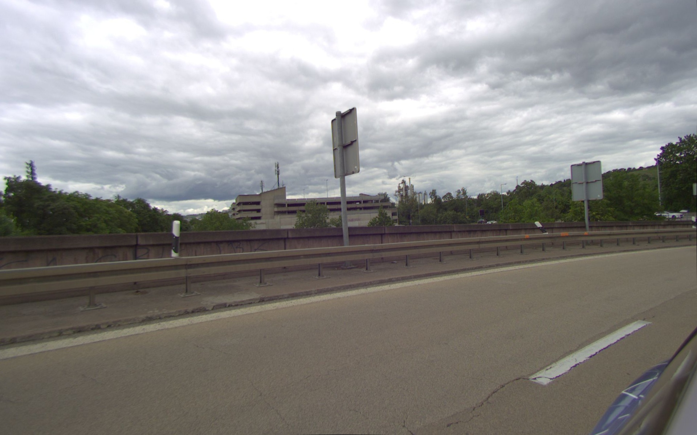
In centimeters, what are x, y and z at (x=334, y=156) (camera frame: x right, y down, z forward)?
(-26, -145, 958)

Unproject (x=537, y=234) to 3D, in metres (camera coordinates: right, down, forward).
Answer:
(6.38, 0.68, 11.88)

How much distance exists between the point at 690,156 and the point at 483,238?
9496cm

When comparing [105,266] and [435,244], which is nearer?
[105,266]

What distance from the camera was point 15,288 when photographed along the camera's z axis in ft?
14.4

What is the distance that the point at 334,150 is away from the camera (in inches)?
377

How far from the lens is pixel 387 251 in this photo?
8.33m

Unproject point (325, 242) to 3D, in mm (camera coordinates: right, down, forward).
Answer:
(-450, 698, 8931)

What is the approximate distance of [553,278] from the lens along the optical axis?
25.8 ft

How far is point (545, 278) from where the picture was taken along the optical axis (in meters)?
7.84

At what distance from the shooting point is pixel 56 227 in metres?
45.0

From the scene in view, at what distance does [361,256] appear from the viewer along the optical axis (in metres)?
7.88

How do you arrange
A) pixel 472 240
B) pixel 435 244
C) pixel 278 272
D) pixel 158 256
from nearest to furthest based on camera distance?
pixel 158 256 < pixel 278 272 < pixel 435 244 < pixel 472 240

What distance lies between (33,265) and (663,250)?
1834 cm

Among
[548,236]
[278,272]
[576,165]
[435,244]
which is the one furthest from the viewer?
[576,165]

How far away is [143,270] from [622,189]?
64214 mm

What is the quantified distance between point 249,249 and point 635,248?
49.3ft

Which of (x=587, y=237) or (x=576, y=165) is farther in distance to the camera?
(x=576, y=165)

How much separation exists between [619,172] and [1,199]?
8178 centimetres

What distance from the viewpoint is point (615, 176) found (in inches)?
2119

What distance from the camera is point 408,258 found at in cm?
928

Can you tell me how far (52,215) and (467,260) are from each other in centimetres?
5177
